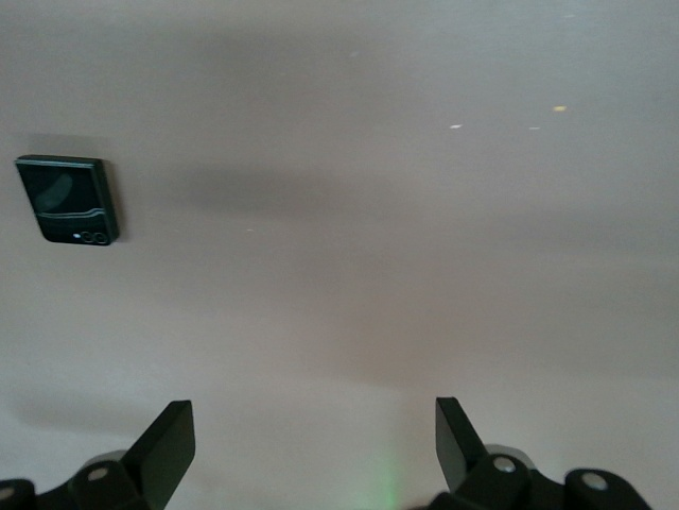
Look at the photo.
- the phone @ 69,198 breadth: 7.6 centimeters
